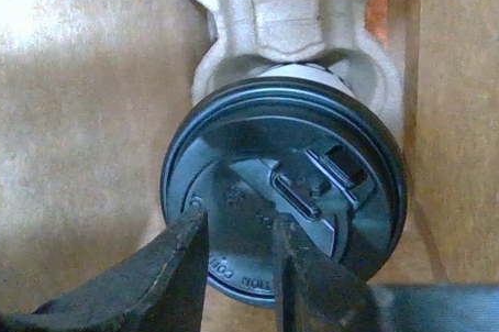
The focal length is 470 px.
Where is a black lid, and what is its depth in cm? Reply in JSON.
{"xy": [284, 150], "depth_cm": 16.0}
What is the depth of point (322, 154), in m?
0.158
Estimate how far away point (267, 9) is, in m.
0.204
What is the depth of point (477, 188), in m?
0.147
